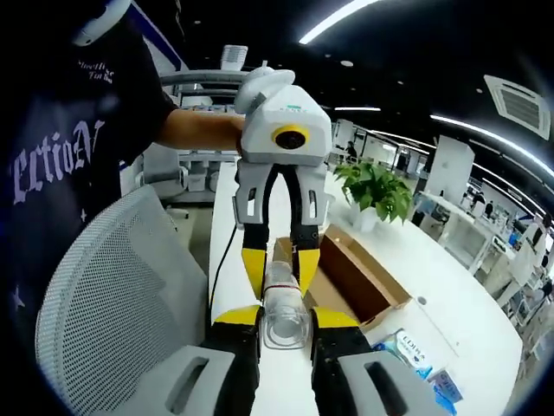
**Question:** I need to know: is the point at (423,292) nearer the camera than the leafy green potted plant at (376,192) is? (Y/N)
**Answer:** Y

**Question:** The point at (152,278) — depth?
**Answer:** Approximately 21.8 cm

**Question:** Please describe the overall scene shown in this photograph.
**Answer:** The photograph shows an office-like interior with a dark ceiling, bright strip lights and a long white table. Grippers with yellow-tipped fingers are in the foreground around a clear container, and a person in a dark printed top stands to the left. A cardboard box, a leafy green plant and some small packages rest on the table.

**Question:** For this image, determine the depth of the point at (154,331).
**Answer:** Approximately 17.3 cm

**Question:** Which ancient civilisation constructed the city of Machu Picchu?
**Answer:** Machu Picchu was constructed by the Inca civilisation.

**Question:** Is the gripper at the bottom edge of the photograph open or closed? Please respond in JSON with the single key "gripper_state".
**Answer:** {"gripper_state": "open"}

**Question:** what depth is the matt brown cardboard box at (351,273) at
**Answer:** Approximately 42.5 cm

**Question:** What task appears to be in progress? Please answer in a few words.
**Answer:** Handling a clear container with grippers.

